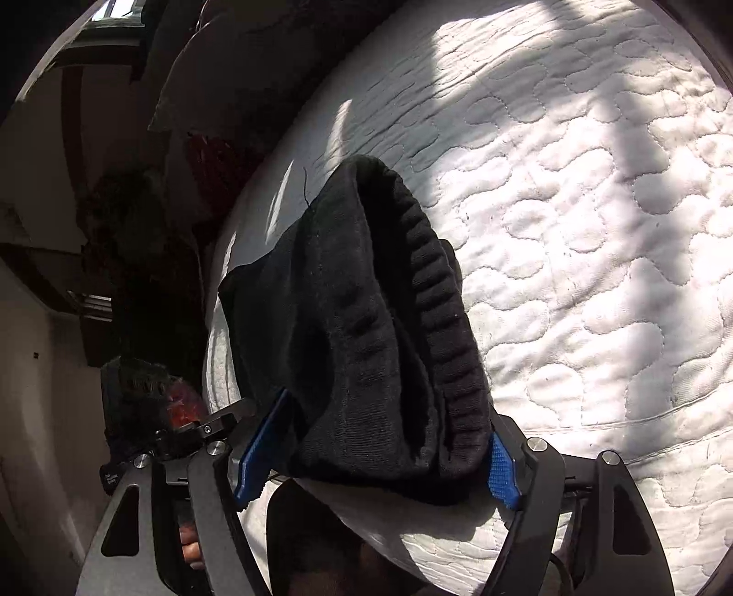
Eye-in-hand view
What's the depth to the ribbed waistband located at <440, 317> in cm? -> 10.0
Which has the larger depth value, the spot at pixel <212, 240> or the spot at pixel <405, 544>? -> spot at pixel <212, 240>
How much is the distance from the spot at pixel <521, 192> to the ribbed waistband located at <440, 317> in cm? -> 6.3
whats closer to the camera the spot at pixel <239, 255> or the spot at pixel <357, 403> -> spot at pixel <357, 403>
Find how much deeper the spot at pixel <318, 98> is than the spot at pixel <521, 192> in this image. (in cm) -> 18.2
